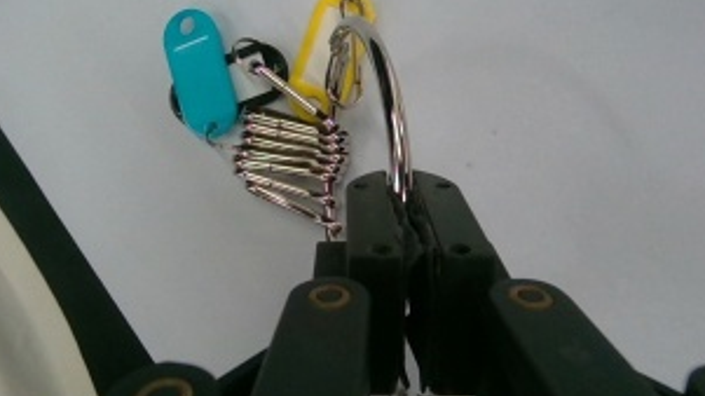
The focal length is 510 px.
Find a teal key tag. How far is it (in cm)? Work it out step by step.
Position in the image: (193, 38)
Endpoints: (184, 10), (216, 137)
Apparent size = sqrt((216 - 184)^2 + (137 - 10)^2) = 131 px
True size ≈ 5.0 cm
Depth = focal length * true size / apparent size = 510 * 5.0 / 131 = 19.5 cm
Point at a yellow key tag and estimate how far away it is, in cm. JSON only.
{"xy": [312, 57], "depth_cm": 17.9}
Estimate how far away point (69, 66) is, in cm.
20.6
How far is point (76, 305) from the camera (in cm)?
28.3
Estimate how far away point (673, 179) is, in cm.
15.6
